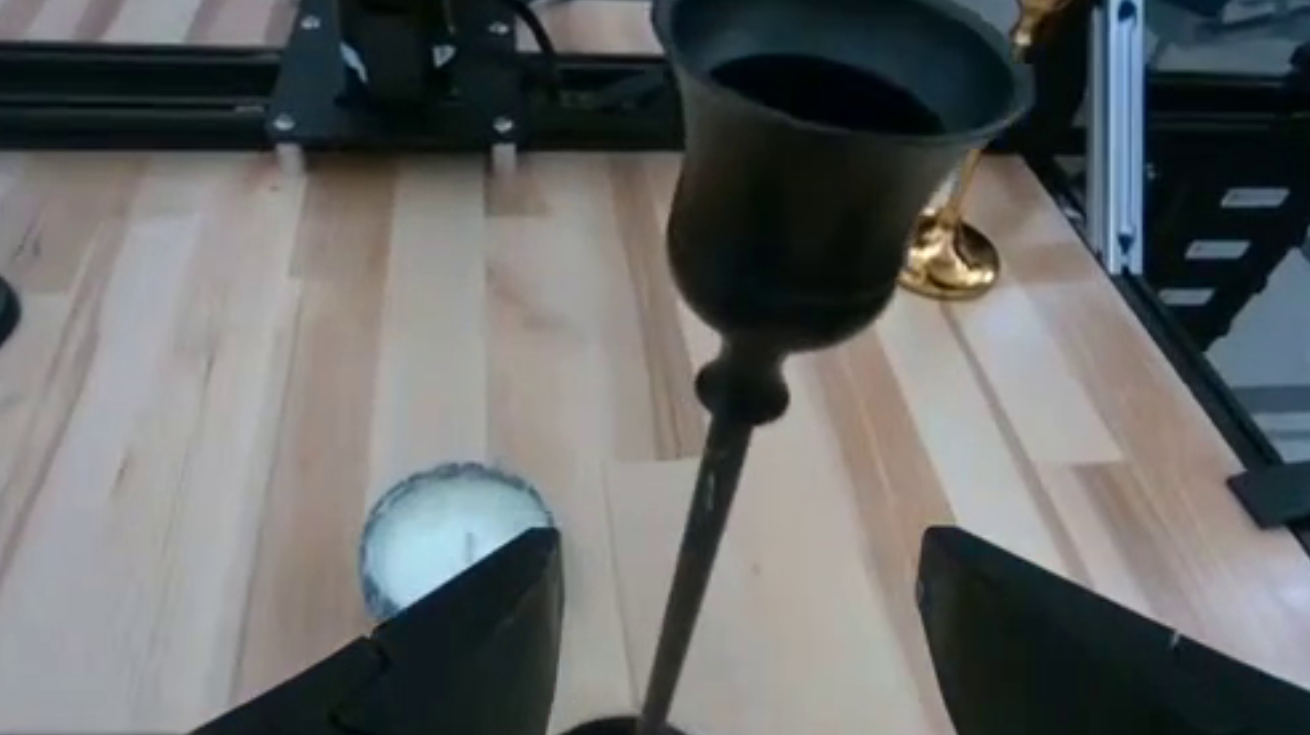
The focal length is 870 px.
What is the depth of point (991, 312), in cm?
42.3
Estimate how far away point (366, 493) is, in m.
0.317
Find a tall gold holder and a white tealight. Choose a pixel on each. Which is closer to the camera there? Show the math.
Tall gold holder: pixel (949, 270), depth ≈ 43.0 cm
White tealight: pixel (453, 512), depth ≈ 27.4 cm
Comparison: 27.4 < 43.0
Answer: white tealight
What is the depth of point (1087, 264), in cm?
45.6
